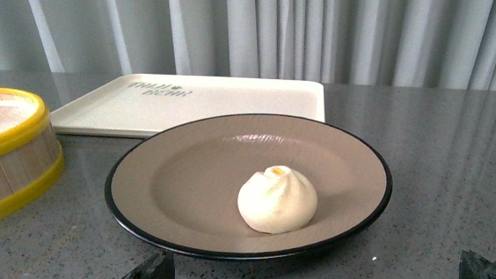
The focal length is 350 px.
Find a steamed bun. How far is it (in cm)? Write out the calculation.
Location: (277, 200)
Edge pixels: (240, 212), (314, 188)
Size in the image = √((314 - 240)² + (212 - 188)²) = 78 px
Actual size ≈ 5.6 cm
Depth = focal length × actual size / size in the image = 350 × 5.6 / 78 = 25.1 cm
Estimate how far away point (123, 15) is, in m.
0.653
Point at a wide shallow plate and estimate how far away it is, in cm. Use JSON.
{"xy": [166, 183], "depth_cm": 30.3}
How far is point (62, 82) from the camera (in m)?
0.703
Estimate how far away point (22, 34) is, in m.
0.737
